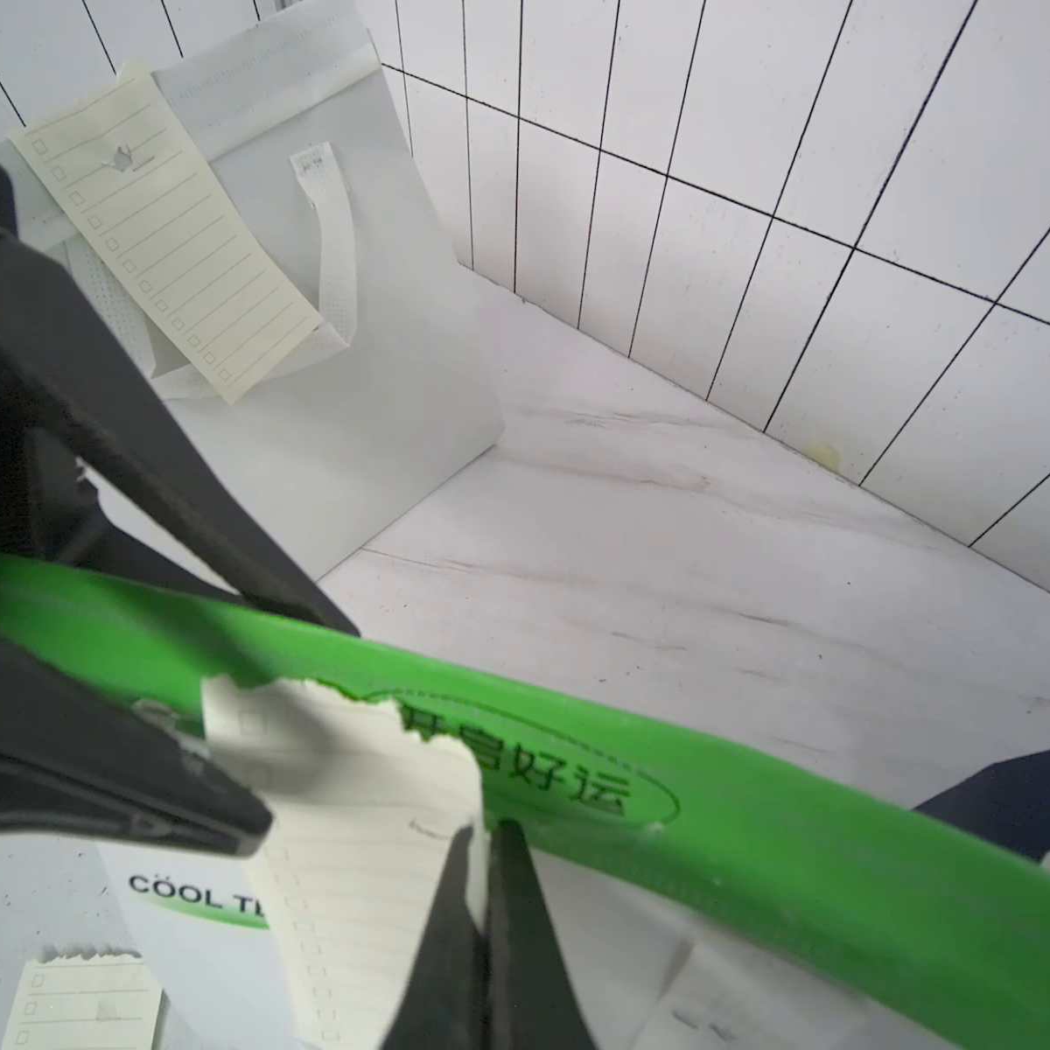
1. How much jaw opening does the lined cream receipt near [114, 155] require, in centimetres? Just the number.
6.7
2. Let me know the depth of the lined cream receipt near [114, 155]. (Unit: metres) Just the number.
0.266
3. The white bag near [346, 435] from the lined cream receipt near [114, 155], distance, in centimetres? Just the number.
16.7
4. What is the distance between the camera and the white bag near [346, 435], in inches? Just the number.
14.5
